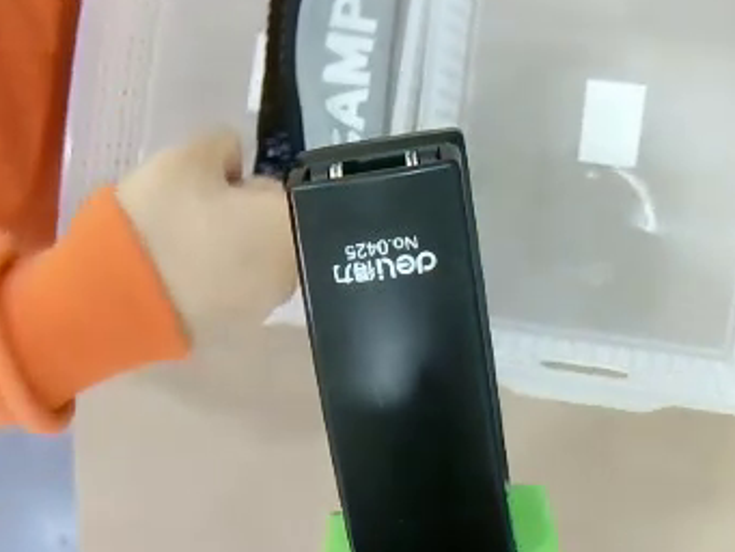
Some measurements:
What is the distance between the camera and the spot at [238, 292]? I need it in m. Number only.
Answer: 0.309
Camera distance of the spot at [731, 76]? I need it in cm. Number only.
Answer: 42.6
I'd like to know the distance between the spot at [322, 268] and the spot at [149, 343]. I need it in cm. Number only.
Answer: 20.0
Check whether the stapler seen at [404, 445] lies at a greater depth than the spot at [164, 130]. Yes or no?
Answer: no
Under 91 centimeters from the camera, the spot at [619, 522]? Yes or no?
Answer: yes
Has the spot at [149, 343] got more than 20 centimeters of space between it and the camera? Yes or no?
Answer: yes
